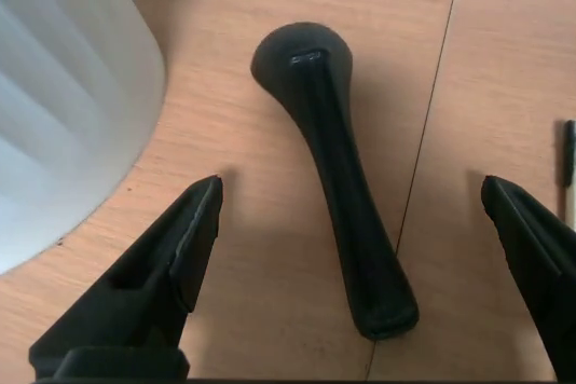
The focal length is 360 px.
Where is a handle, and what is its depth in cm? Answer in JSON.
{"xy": [302, 57], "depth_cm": 14.9}
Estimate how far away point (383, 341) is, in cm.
12.9
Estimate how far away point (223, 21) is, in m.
0.192
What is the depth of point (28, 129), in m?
0.110
